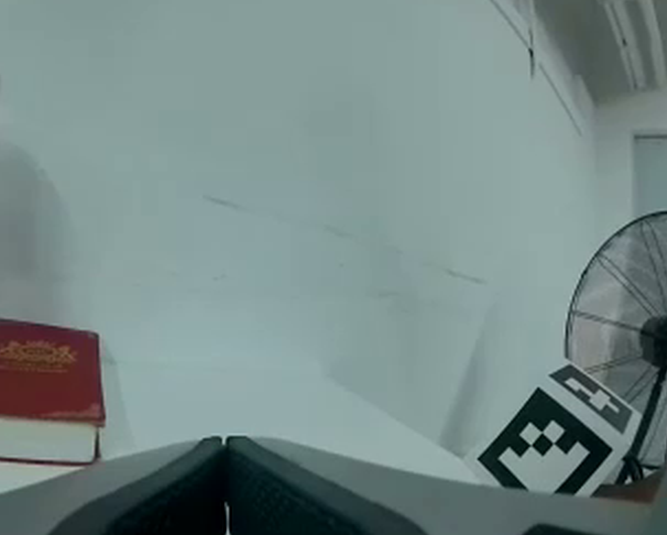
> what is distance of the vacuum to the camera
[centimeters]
I can't find the vacuum in this picture.
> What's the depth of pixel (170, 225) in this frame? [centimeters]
48.4 cm.
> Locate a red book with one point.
(14, 388)
